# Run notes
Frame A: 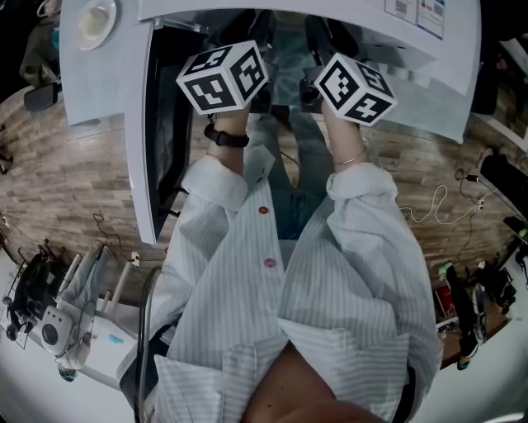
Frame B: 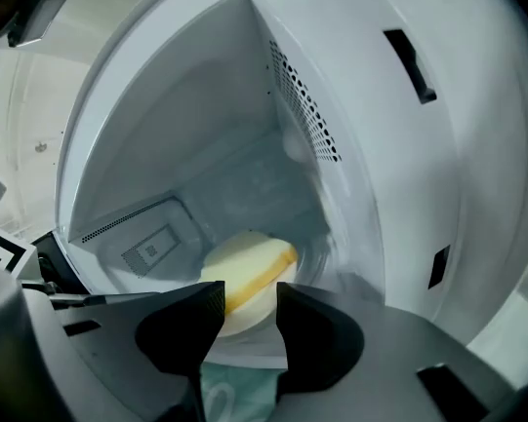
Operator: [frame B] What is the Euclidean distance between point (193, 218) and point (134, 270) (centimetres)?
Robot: 17.8 centimeters
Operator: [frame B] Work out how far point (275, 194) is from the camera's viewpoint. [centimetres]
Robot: 29.6 centimeters
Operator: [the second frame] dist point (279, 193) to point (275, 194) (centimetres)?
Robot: 0.8 centimeters
